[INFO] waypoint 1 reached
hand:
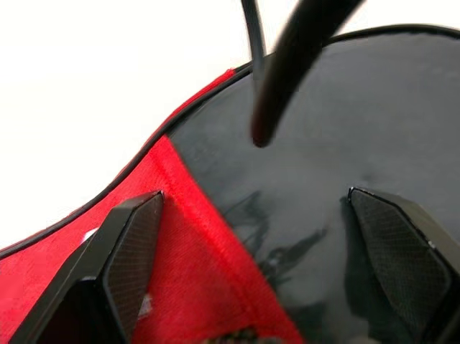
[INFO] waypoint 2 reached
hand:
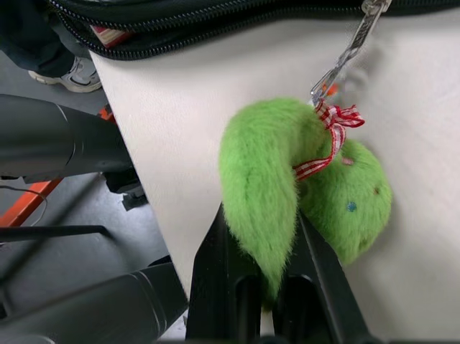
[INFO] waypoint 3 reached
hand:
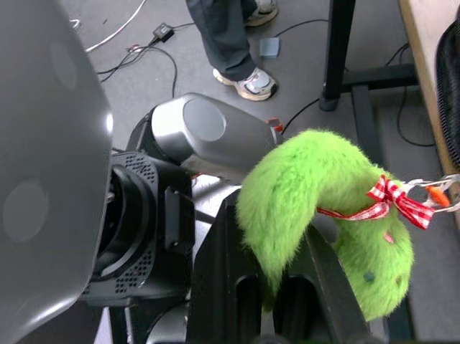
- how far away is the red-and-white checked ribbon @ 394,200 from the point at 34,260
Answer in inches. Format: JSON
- {"estimate_in": 4.5}
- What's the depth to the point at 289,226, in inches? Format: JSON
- {"estimate_in": 2.4}
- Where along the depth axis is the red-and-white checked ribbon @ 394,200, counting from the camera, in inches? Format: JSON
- {"estimate_in": 3.3}
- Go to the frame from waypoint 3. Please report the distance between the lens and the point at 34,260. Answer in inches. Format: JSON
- {"estimate_in": 3.5}
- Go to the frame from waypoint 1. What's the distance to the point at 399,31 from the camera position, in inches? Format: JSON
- {"estimate_in": 5.6}
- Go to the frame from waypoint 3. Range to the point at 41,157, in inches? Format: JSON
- {"estimate_in": 3.5}
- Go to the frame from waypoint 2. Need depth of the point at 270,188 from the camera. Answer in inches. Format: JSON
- {"estimate_in": 2.5}
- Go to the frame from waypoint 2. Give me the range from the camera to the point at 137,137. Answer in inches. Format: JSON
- {"estimate_in": 4.9}
